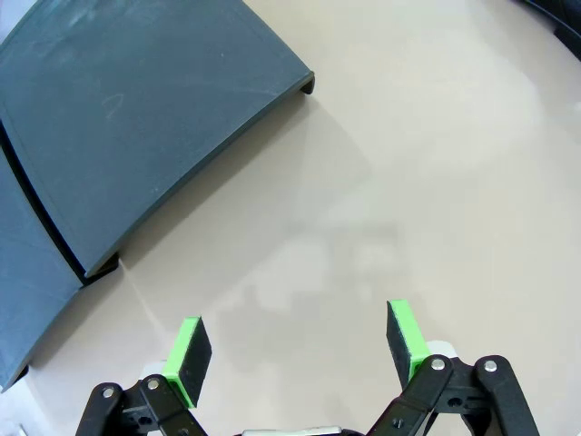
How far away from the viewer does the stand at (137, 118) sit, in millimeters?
199
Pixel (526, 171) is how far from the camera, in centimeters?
22.2
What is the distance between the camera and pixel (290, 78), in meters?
0.193
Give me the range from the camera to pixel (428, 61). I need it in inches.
9.6
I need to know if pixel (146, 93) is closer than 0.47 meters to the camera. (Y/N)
Y
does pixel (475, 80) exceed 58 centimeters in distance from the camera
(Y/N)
N
